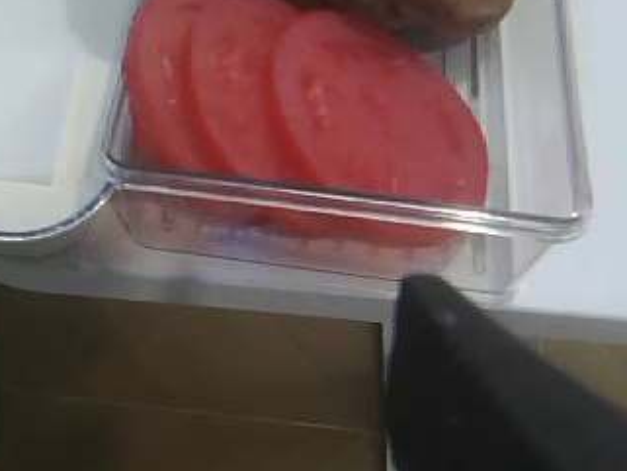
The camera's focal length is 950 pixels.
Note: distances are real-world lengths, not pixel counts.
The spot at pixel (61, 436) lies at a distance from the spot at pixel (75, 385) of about 6.1cm.
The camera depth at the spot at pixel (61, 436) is 109.5cm.
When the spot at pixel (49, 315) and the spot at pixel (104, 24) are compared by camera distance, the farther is the spot at pixel (49, 315).
